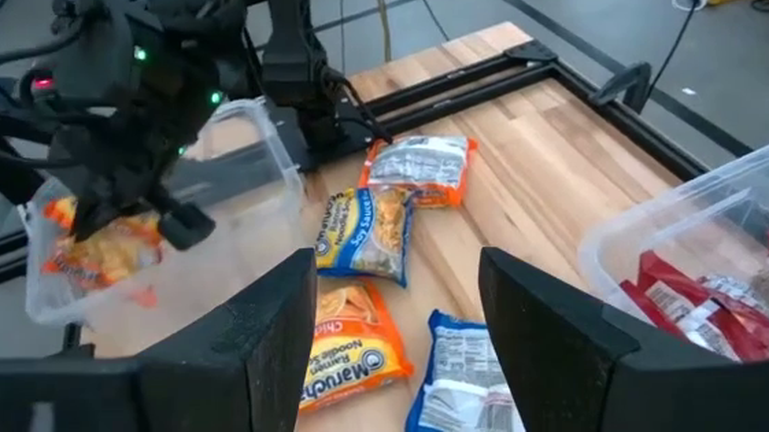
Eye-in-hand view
Q: how much to move the arm left or right and up or down so it lines up with the small orange packet at 357,354
(Unit: millimetres) Count left and down as positive.
A: (14, 235)
Q: how far is the hand from the blue-and-yellow noodle packet at 362,239 at the finger tips
(Unit: millimetres)
A: 374
Q: Forward distance along the gripper's axis, fingertips to the small orange packet at 357,354? (Unit: millimetres)
A: 236
